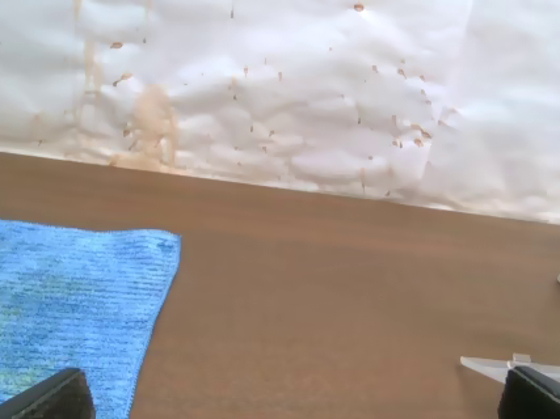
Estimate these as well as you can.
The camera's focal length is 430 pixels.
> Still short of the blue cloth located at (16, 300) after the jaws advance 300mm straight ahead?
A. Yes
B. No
B.
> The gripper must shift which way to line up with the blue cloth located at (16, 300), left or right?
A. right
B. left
B.
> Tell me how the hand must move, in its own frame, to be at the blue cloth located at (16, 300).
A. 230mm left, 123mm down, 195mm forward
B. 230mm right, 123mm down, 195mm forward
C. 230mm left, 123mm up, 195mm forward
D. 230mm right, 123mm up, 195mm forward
A.
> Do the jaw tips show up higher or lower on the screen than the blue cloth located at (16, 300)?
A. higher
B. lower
B.
